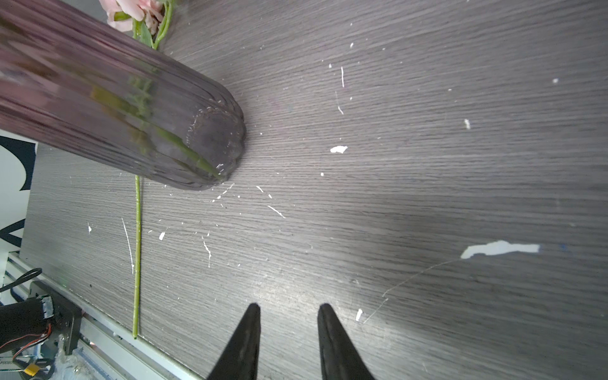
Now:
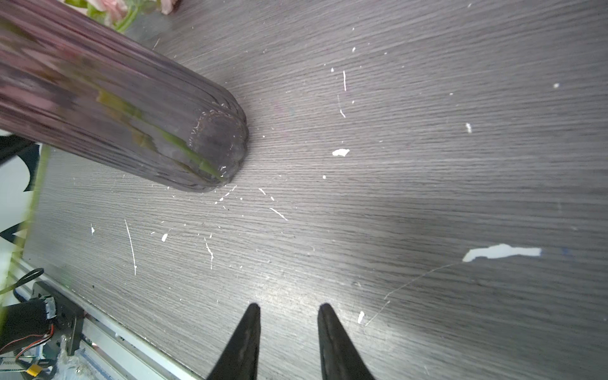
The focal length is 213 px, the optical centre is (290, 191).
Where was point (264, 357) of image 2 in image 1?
[263, 355]
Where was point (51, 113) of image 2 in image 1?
[44, 110]
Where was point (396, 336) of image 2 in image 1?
[394, 333]
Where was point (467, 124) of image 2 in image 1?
[466, 120]
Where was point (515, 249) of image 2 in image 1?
[513, 245]
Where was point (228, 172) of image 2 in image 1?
[225, 170]
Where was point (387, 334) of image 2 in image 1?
[385, 331]
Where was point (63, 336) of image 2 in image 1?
[60, 336]
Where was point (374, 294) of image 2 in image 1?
[372, 292]
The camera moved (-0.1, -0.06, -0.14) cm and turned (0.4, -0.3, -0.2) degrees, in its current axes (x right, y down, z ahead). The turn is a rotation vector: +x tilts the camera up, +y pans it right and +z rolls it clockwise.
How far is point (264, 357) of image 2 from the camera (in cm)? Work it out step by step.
Match in image 1: (263, 355)
Lens distortion: small, but non-square pixels can throw off triangulation
Estimated depth ≈ 18.1 cm
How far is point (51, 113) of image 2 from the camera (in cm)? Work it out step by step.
Match in image 1: (44, 110)
Lens distortion: small
With the camera's turn undone = (44, 110) rotated by (-0.4, 0.3, 0.2) degrees = (48, 111)
Parallax in x = 48 - 51 = -3 px, too small to triangulate
Estimated depth ≈ 12.5 cm
